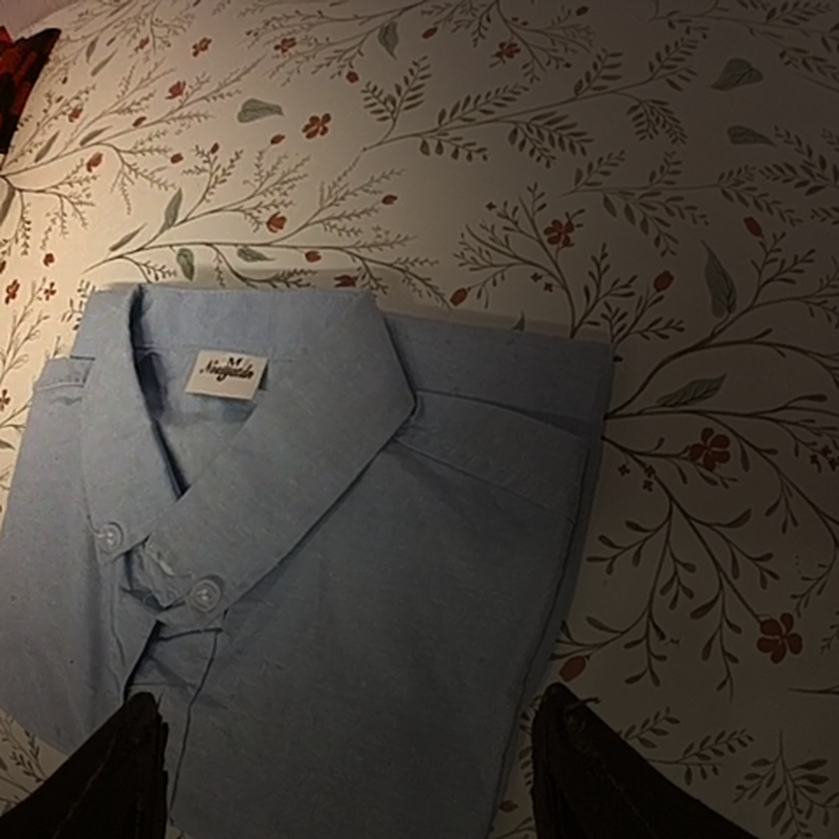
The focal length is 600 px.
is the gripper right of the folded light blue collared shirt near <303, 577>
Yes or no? yes
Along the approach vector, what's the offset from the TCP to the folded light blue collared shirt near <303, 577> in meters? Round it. The folded light blue collared shirt near <303, 577> is 0.10 m ahead.
